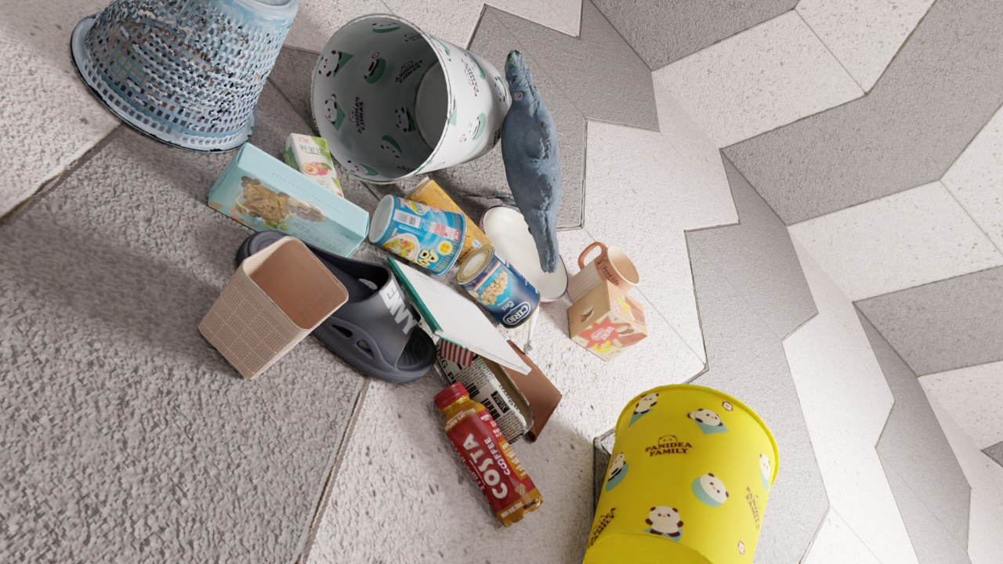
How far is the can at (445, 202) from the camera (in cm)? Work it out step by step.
Endpoints: (419, 183), (473, 250)
Actual size ≈ 13.2 cm
Size in pixels = √((473 − 419)² + (250 − 183)²) = 86 px
Focal length ≈ 720 px
Distance from the camera = focal length × actual size ÷ size in pixels = 720 × 13.2 ÷ 86 = 110.5 cm
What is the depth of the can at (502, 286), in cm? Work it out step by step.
Endpoints: (465, 256), (529, 318)
Actual size ≈ 13.0 cm
Size in pixels = √((529 − 465)² + (318 − 256)²) = 89 px
Distance from the camera = focal length × actual size ÷ size in pixels = 720 × 13.0 ÷ 89 = 105.2 cm
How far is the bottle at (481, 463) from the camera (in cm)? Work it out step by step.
Endpoints: (444, 388), (523, 516)
Actual size ≈ 18.1 cm
Size in pixels = √((523 − 444)² + (516 − 388)²) = 150 px
Distance from the camera = focal length × actual size ÷ size in pixels = 720 × 18.1 ÷ 150 = 86.9 cm
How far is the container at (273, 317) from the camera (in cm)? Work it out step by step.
Endpoints: (218, 352), (319, 260)
Actual size ≈ 13.8 cm
Size in pixels = √((319 − 218)² + (352 − 260)²) = 137 px
Distance from the camera = focal length × actual size ÷ size in pixels = 720 × 13.8 ÷ 137 = 72.5 cm
